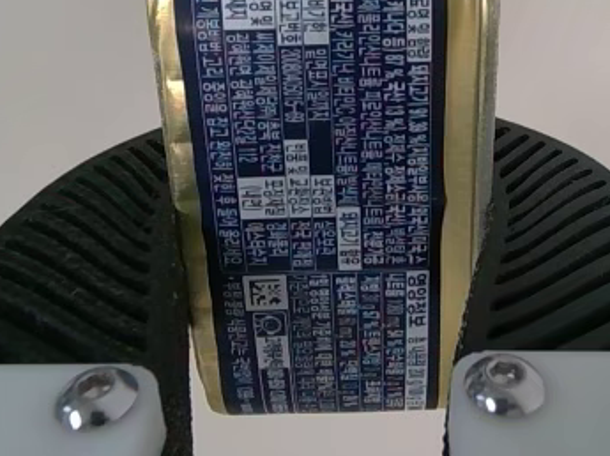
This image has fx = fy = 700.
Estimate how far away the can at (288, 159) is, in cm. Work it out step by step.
True span ≈ 4.5 cm
Opposite edges: (166, 167), (491, 148)
Span in pixels = √((491 − 166)² + (167 − 148)²) = 326 px
Distance from the camera = focal length × true span ÷ span in pixels = 700 × 4.5 ÷ 326 = 9.7 cm
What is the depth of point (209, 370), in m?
0.11
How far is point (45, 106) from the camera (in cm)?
34.8
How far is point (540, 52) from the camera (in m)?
0.40
